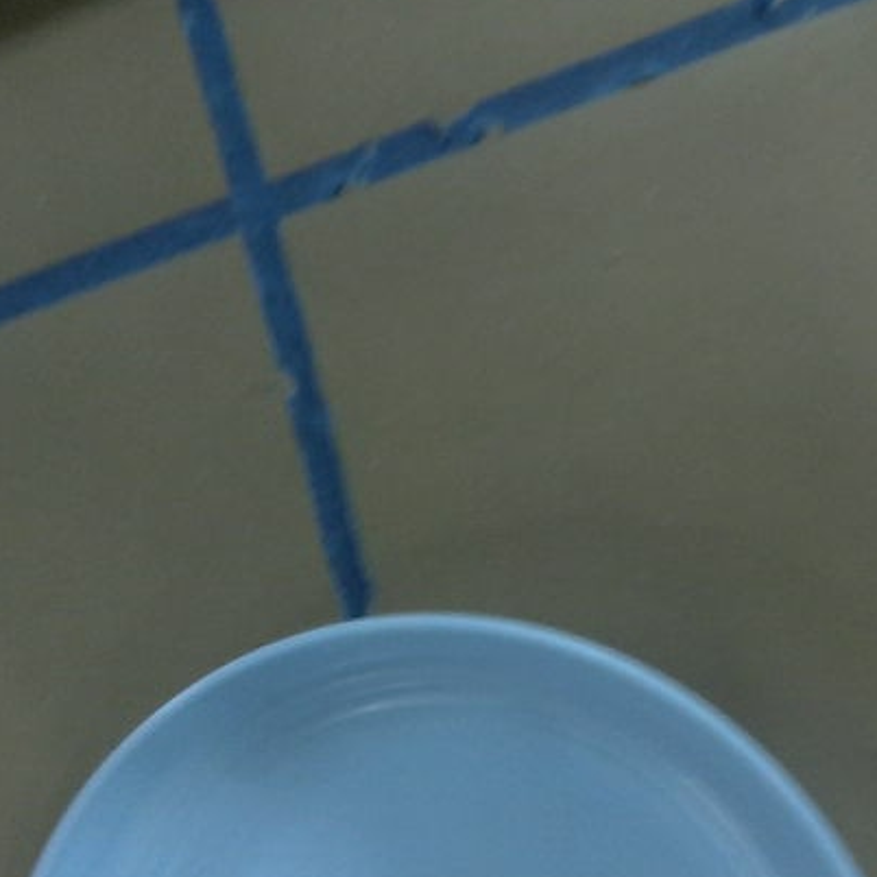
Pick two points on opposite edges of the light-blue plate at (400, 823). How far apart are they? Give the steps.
Physical size ≈ 16.4 cm
Opposite edges: (62, 823), (825, 823)
Size in pixels = 825 − 62 = 763 px
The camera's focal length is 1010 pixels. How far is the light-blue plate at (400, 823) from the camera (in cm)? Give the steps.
Distance = focal length × physical size / size in pixels = 1010 × 16.4 / 763 = 21.7 cm
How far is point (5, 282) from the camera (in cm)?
25.7
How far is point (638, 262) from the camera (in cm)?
23.2
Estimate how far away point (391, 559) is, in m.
0.239
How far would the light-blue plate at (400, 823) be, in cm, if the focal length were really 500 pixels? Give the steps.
Distance = focal length × physical size / size in pixels = 500 × 16.4 / 763 = 10.7 cm
